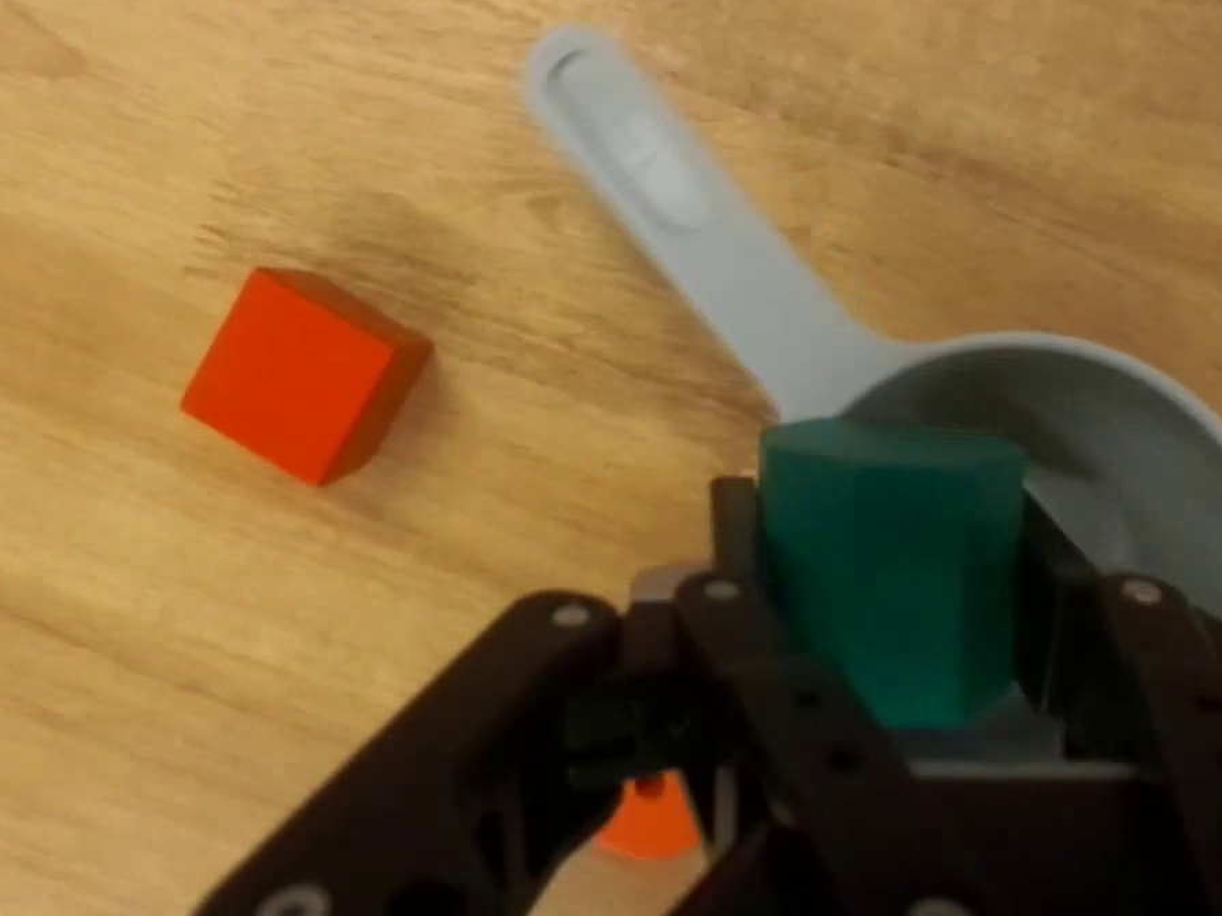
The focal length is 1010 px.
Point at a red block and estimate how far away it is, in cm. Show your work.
Pixel: (281, 372)
Edges: (221, 326), (391, 425)
Size in pixels = sqrt((391 - 221)**2 + (425 - 326)**2) = 197 px
True size ~ 3.9 cm
Distance from the camera = focal length * true size / size in pixels = 1010 * 3.9 / 197 = 20.0 cm
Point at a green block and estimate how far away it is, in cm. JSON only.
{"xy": [900, 545], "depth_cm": 13.7}
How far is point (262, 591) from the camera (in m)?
0.231
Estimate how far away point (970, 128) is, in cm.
21.8
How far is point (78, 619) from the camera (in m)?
0.232
